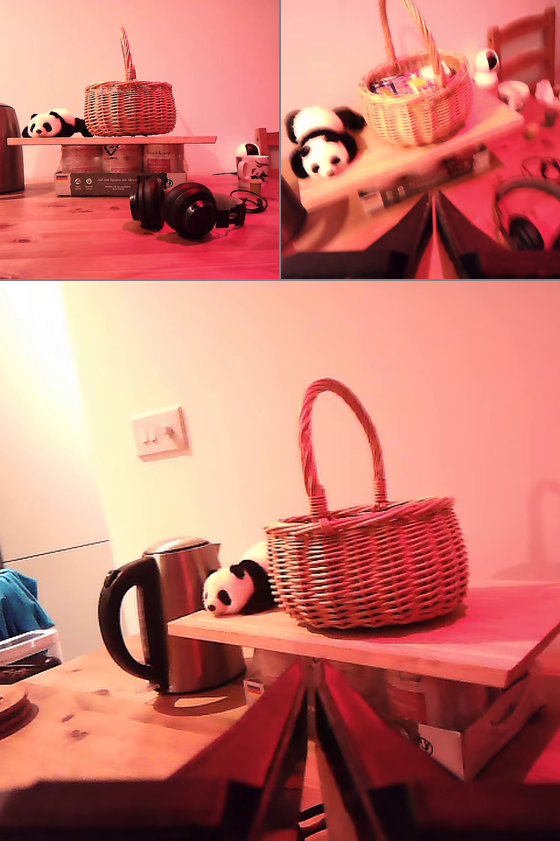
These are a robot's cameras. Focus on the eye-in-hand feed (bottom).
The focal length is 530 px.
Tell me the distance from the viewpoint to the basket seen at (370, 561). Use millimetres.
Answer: 514 millimetres
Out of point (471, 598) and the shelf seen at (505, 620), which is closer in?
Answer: the shelf seen at (505, 620)
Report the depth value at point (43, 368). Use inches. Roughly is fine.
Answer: 70 inches
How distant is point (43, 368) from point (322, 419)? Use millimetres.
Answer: 1264 millimetres
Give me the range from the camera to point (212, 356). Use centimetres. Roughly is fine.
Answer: 101 centimetres
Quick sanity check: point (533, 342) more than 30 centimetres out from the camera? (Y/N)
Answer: Y
